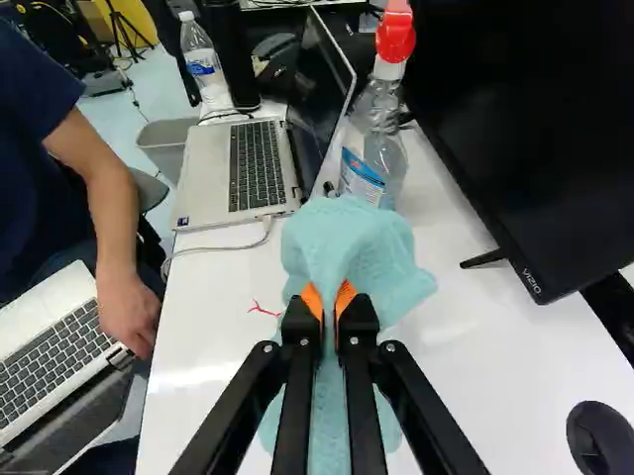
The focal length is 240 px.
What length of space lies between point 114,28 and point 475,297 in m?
4.307

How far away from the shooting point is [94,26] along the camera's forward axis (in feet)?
8.485

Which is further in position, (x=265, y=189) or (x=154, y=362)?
(x=265, y=189)

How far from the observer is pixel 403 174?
328 mm

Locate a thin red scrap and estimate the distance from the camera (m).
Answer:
(264, 311), 0.329 m

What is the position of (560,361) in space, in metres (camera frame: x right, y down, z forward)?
(0.297, 0.147, 0.292)

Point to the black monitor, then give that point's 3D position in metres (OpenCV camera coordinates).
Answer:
[525,119], at (0.236, -0.152, 0.275)

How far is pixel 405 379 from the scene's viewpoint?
0.106 m

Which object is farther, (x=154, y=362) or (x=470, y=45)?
(x=470, y=45)

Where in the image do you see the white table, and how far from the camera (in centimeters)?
(213, 332), 31.4 centimeters

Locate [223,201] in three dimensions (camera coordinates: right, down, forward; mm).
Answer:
(-187, -82, 427)

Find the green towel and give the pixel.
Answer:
[347,242]

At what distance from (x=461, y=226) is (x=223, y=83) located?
626mm

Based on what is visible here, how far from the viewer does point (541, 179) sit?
0.875 feet

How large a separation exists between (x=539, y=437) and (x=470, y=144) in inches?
15.44

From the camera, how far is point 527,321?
0.320m

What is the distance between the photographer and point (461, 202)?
44.1cm

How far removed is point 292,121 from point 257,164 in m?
0.127

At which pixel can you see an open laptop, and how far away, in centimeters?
[203,168], 47.5 centimeters

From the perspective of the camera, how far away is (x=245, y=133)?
541mm

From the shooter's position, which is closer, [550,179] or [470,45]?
[550,179]

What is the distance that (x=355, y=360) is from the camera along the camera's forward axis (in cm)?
11.6

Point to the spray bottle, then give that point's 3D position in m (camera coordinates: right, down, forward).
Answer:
(378, 134), at (0.067, -0.145, 0.302)
